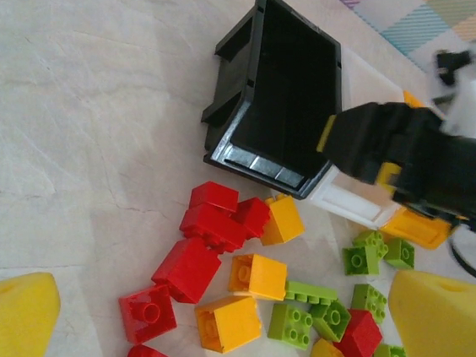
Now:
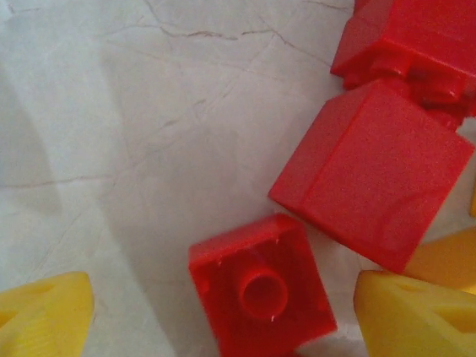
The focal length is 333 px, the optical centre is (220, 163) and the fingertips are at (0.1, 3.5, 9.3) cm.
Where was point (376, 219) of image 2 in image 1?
[190, 285]
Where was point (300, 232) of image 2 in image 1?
[166, 288]
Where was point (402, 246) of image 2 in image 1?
[198, 294]
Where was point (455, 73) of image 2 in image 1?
[217, 236]
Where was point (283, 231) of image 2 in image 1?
[160, 287]
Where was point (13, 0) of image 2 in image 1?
[56, 186]
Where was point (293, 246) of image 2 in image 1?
[163, 295]
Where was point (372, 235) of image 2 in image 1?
[188, 290]
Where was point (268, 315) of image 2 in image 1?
[152, 321]
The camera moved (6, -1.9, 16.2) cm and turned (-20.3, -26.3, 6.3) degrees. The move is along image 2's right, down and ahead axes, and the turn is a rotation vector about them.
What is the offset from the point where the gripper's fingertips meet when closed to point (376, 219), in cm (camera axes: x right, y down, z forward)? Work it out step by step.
In image 1: (190, 285)
Lens distortion: small
With the camera's turn undone = (190, 285) rotated by (20.3, 26.3, -6.3) degrees = (355, 158)
Shift in y = 158 − 219 = -61 px
Pixels from centre = 158 − 163 = -5 px
Depth = (focal length × move down − pixels from centre × move ahead) / shift = (333 × (-1.9) − (-5) × 16.2) / (-61) = (-632.7 − (-81)) / (-61) = -551.7 / (-61) = 9.0 cm
Right of the camera = (x − centre x) × depth / focal length = (376 − 220) × 9.0 / 333 = 4.2 cm
Down from the camera = (y − centre y) × depth / focal length = (219 − 163) × 9.0 / 333 = 1.5 cm
Offset = (right, down, depth) − fingertips = (4.2, 1.5, 9.0) − (0.1, 3.5, 9.3) = (4.1, -2.0, -0.3) cm
Between the fingers? no
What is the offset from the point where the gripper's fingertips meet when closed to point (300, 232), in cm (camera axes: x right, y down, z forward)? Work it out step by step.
In image 1: (166, 288)
Lens distortion: small
With the camera's turn undone = (166, 288) rotated by (20.3, 26.3, -6.3) degrees = (330, 162)
Shift in y = 162 − 232 = -70 px
Pixels from centre = 162 − 163 = -1 px
Depth = (focal length × move down − pixels from centre × move ahead) / shift = (333 × (-1.9) − (-1) × 16.2) / (-70) = (-632.7 − (-16.2)) / (-70) = -616.5 / (-70) = 8.8 cm
Right of the camera = (x − centre x) × depth / focal length = (300 − 220) × 8.8 / 333 = 2.1 cm
Down from the camera = (y − centre y) × depth / focal length = (232 − 163) × 8.8 / 333 = 1.8 cm
Offset = (right, down, depth) − fingertips = (2.1, 1.8, 8.8) − (0.1, 3.5, 9.3) = (2.0, -1.7, -0.5) cm
Between the fingers? maybe
